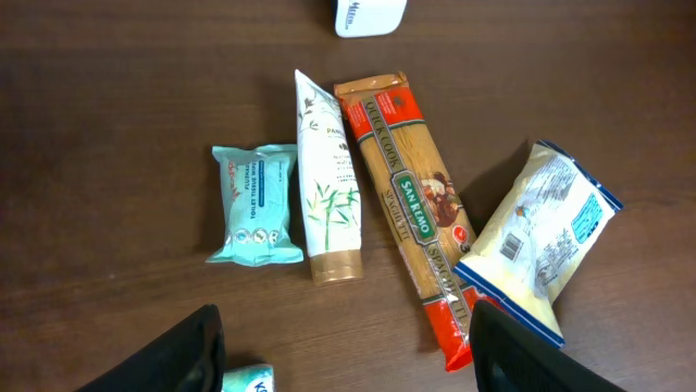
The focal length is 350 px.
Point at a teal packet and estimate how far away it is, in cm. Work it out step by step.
Pixel: (255, 170)
Edges: (252, 151), (255, 266)
Apparent span = sqrt((255 - 252)**2 + (266 - 151)**2) = 115 px
Actual span ~ 11.2 cm
Distance = focal length * actual span / apparent span = 350 * 11.2 / 115 = 34.1 cm
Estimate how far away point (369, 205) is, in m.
0.389
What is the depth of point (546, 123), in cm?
48.2
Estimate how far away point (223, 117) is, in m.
0.387
